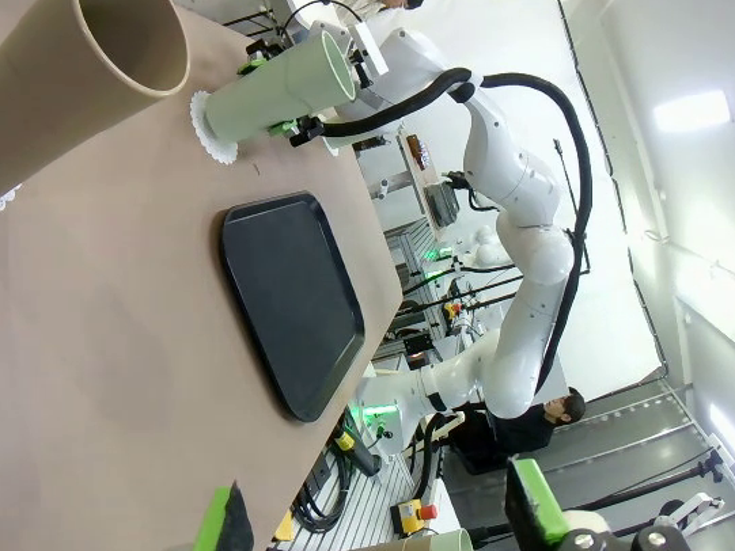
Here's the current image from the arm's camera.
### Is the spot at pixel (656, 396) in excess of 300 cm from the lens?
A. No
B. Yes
B

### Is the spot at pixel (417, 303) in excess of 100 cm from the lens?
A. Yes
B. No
A

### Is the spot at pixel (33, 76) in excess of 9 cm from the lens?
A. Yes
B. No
A

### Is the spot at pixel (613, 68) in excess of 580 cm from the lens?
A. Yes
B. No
B

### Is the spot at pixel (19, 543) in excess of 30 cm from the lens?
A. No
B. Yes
A

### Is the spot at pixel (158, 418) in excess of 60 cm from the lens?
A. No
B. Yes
A

